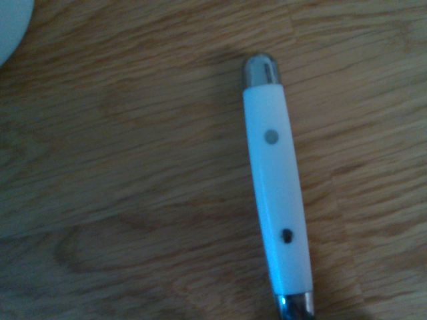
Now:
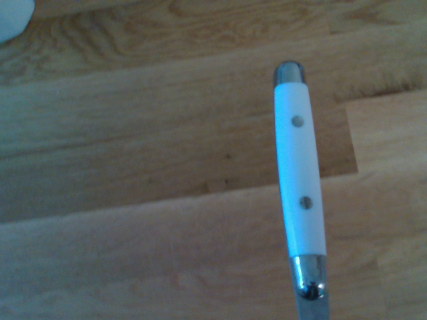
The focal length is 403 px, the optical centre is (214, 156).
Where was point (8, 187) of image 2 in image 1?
out of view
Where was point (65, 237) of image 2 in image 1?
out of view
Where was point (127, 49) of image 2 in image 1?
out of view
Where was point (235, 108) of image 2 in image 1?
out of view
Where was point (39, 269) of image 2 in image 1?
out of view
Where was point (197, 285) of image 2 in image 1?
out of view
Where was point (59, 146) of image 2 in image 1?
out of view
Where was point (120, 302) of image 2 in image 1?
out of view
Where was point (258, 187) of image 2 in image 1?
out of view
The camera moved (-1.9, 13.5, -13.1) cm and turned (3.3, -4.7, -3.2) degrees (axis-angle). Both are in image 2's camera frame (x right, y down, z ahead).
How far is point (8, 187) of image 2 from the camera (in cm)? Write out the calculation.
Same point in image 1: out of view, so can't triangulate
Depth ≈ 27.5 cm
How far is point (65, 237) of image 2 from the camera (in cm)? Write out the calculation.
Same point in image 1: out of view, so can't triangulate
Depth ≈ 26.6 cm
